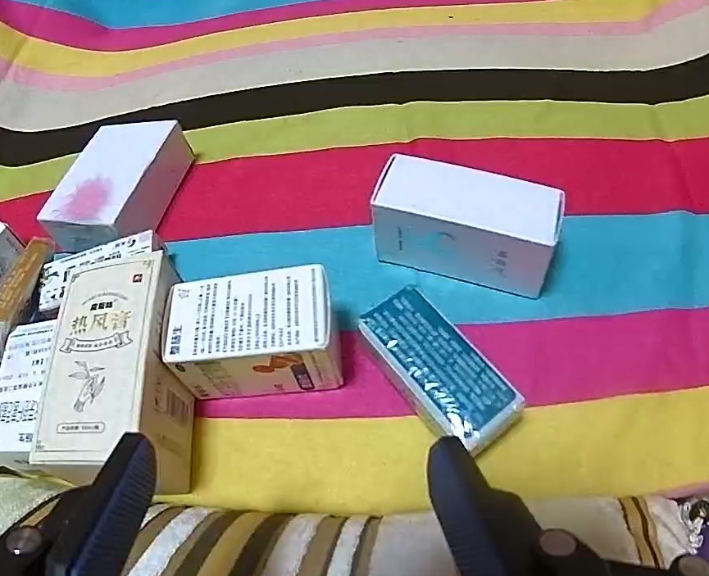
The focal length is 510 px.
Ranking the surface at column 43, row 160 and the tall beige box at pixel column 102, row 364 by depth, the farther comes out as the surface at column 43, row 160.
The range from the camera to the white box at pixel column 466, row 237 is 214 millimetres.
Measured point to point, the white box at pixel column 466, row 237 and the teal box at pixel column 438, row 368 are 61 millimetres apart.
For the teal box at pixel column 438, row 368 versus the surface at column 543, row 317, the deeper object is the surface at column 543, row 317.
The distance of the surface at column 435, row 260 from the tall beige box at pixel column 102, row 364 is about 154 millimetres.
